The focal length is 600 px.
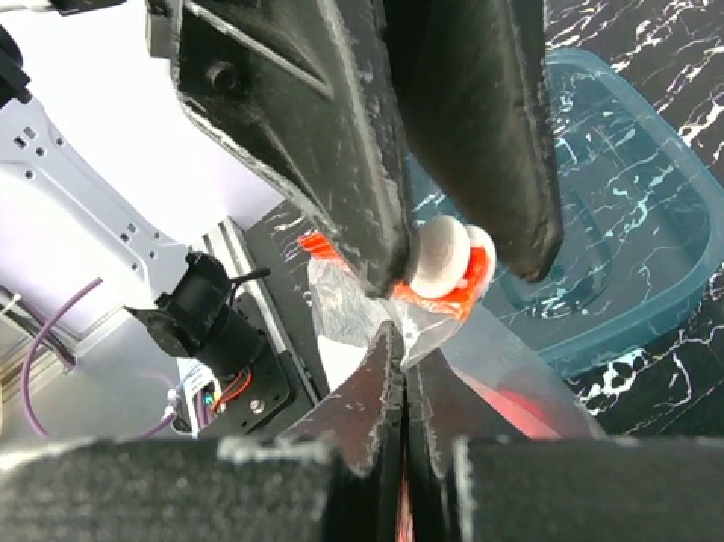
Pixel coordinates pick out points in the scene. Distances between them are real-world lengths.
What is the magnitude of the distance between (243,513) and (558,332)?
0.465 metres

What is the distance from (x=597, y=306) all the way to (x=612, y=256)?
0.052 metres

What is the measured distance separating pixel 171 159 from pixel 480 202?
30.87 inches

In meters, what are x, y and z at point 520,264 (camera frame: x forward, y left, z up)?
(0.110, -0.030, 0.001)

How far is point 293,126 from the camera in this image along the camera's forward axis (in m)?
0.122

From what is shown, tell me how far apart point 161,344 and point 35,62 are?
0.396 m

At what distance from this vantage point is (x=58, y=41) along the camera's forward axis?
71.6 centimetres

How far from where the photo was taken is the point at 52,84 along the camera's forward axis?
2.420ft

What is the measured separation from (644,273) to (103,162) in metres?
0.683

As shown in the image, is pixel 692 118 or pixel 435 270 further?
pixel 692 118

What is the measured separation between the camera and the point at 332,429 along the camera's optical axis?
0.082 metres

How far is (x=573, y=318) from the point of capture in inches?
18.49

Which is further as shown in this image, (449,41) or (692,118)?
(692,118)

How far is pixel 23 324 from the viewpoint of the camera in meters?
0.854

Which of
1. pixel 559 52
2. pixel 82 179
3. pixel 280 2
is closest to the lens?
pixel 280 2

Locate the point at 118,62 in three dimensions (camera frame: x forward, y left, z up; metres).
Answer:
(0.750, 0.300, 0.259)

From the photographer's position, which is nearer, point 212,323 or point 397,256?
point 397,256

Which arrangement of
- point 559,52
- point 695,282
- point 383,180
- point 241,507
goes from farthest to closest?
point 559,52, point 695,282, point 383,180, point 241,507

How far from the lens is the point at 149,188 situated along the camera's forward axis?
0.850 metres

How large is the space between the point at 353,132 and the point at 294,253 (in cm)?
66.0

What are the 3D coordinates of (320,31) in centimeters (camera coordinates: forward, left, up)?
(10.3, 0.7, 4.2)

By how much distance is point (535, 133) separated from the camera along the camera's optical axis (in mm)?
106

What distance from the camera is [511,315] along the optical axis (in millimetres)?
506
